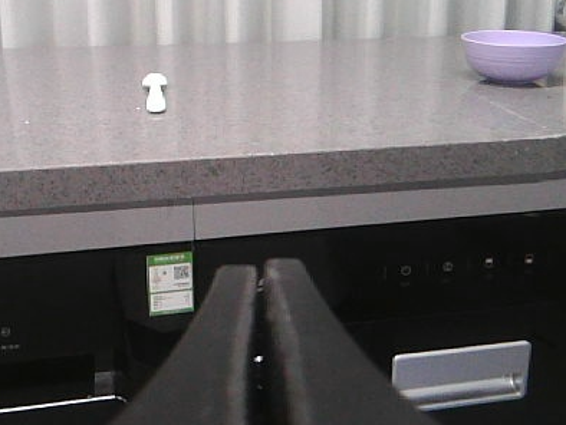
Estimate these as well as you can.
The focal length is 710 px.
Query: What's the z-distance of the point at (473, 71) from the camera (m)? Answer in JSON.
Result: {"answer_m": 1.008}
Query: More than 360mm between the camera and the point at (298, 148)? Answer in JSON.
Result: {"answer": true}
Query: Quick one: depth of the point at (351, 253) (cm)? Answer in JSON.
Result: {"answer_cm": 73.8}
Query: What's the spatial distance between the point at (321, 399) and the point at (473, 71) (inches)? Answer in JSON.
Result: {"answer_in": 39.0}
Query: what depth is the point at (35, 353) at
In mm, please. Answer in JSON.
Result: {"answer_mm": 697}
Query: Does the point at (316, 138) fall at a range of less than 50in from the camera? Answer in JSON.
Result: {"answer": true}
